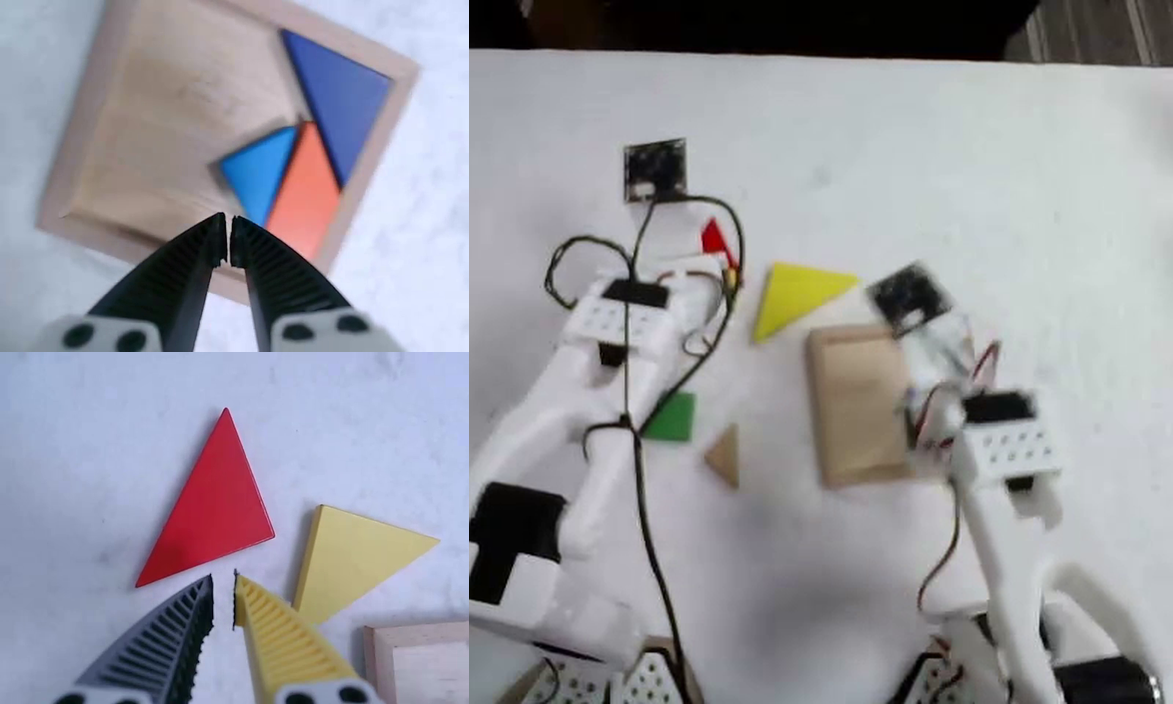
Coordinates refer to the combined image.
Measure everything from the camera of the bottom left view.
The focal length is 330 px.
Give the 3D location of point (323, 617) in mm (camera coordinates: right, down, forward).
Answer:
(41, 41, 153)

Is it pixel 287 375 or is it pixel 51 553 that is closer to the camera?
pixel 51 553

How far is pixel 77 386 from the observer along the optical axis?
15.4 cm

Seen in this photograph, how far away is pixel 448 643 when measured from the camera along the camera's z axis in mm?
170

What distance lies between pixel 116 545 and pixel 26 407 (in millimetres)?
74

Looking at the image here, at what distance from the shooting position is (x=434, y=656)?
0.552 feet

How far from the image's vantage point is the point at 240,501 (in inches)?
6.02

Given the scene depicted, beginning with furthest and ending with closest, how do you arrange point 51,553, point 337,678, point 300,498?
point 300,498
point 51,553
point 337,678

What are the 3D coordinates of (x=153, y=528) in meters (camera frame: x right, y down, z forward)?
(-0.038, 0.000, 0.153)

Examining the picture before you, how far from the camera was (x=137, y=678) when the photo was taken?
81 mm

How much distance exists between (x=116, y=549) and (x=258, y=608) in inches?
2.95

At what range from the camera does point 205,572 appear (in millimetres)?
154

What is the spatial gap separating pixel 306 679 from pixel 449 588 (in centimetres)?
13.4

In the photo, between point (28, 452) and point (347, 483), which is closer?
point (28, 452)

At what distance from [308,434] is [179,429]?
0.216ft

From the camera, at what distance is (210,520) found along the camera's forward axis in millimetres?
150

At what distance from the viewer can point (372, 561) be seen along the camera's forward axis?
160 millimetres
